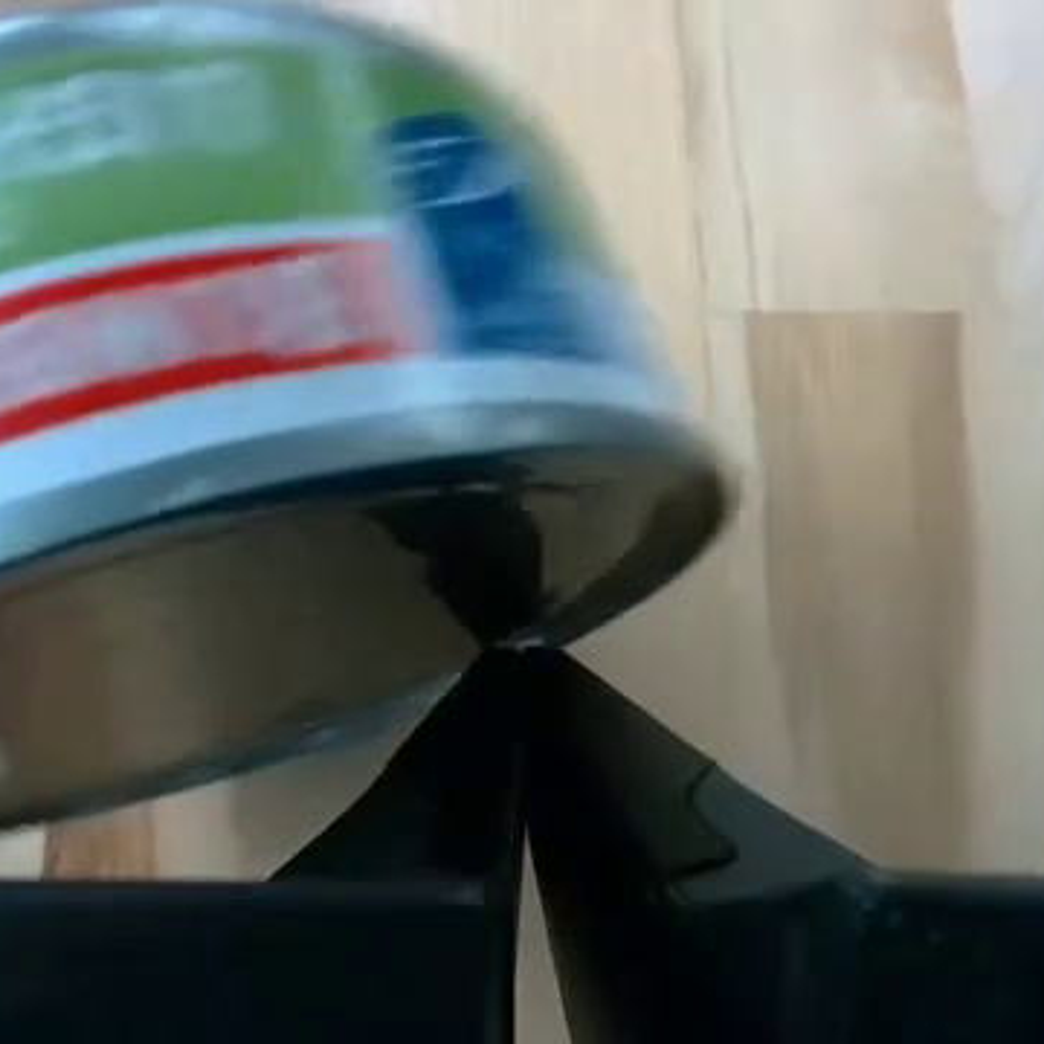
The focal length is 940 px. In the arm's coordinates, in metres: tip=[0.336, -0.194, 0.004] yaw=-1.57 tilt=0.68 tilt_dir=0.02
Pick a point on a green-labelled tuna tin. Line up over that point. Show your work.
Green-labelled tuna tin: pixel (143, 419)
Spot straight below the gripper: (531, 693)
Offset right in the image ≈ -0.022 m
Offset up in the image ≈ 0.001 m
Image right, in the arm's axes = (cos(yaw), sin(yaw)) = (cos(-1.57), sin(-1.57)) = (0.001, -1.000)
Image up, in the arm's axes = (-sin(yaw), cos(yaw)) = (1.000, 0.001)
Move = offset right × image right + offset up × image up = -0.022 × (0.001, -1.000) + 0.001 × (1.000, 0.001) = (0.001, 0.022) m
Target = tip + move = (0.336, -0.194) + (0.001, 0.022) = (0.337, -0.172) m
Length of the move = √(0.001² + 0.022²) = 0.022 m
Lined up before moving (within 0.02 m)? 0.022 ≥ 0.02, so no
